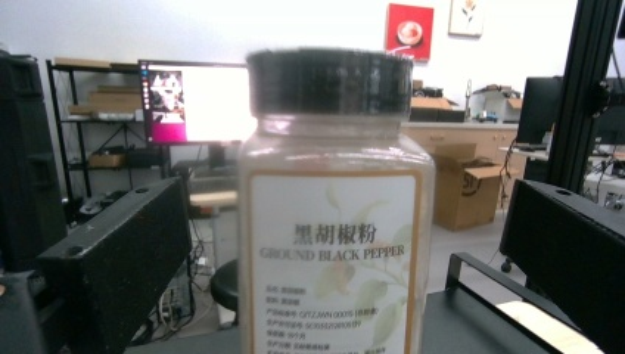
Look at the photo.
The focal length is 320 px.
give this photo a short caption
pepper jar between black gripper jaws
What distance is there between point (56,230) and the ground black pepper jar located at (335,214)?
It's about 2.34 meters.
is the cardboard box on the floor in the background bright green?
no, it's brown
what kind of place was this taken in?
it looks like an indoor lab or workshop with monitors, shelves and cabinets.
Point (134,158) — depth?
Estimated at 2.49 meters.
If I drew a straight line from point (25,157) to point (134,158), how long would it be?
roughly 0.82 meters
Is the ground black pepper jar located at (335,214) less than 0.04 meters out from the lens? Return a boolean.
False
